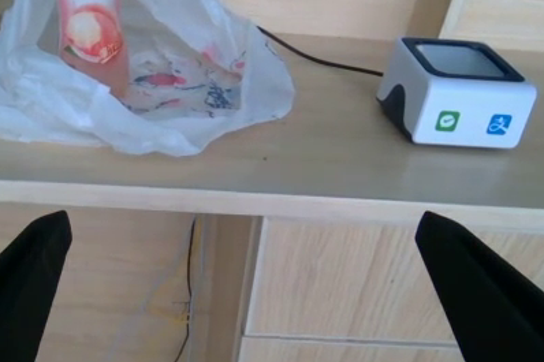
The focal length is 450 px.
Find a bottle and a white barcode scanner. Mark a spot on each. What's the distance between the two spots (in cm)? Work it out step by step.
Bottle: pixel (92, 34), depth ≈ 40.2 cm
White barcode scanner: pixel (455, 97), depth ≈ 38.0 cm
Offset in the image plane ≈ 32.0 cm
Depth offset = 40.2 − 38.0 = 2.2 cm
Total distance = √(offset in the image plane² + depth offset²) = √(32.0² + 2.2²) = 32.1 cm
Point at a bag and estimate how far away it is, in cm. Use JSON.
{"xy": [209, 77], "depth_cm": 49.3}
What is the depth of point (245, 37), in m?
0.48
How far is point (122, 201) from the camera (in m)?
0.32
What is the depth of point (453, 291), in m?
0.11
